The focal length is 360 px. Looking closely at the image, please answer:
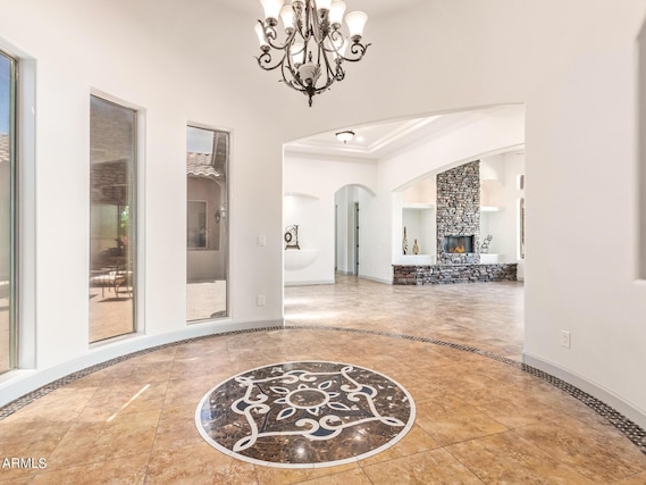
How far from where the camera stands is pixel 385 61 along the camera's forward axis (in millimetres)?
4075

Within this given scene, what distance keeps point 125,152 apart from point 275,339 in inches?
99.6

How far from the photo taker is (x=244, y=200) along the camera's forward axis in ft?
14.5

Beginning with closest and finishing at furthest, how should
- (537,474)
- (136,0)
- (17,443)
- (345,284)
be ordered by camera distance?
(537,474) < (17,443) < (136,0) < (345,284)

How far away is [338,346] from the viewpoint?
3810 millimetres

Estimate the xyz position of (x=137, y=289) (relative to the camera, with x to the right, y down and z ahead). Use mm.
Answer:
(-1928, 486, 3754)

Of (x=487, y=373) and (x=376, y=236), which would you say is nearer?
(x=487, y=373)

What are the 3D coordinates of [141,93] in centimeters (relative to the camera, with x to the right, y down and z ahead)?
(-182, -149, 361)

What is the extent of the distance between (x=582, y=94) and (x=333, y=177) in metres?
6.57

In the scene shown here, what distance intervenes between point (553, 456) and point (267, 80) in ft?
14.7

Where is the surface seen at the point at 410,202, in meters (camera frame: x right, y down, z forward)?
(2.55, -1.15, 10.27)

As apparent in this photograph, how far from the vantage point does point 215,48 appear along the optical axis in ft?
13.4

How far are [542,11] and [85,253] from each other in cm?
443

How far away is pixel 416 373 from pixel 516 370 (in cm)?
89

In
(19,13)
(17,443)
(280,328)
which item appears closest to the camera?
(17,443)

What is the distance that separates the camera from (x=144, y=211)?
3713 millimetres

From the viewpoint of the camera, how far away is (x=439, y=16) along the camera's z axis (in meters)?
3.65

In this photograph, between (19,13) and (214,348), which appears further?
(214,348)

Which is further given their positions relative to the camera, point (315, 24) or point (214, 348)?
point (214, 348)

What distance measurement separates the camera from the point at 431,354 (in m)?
3.53

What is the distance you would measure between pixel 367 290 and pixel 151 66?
5830 millimetres

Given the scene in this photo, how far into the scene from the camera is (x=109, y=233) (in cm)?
353

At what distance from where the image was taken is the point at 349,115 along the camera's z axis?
14.2ft
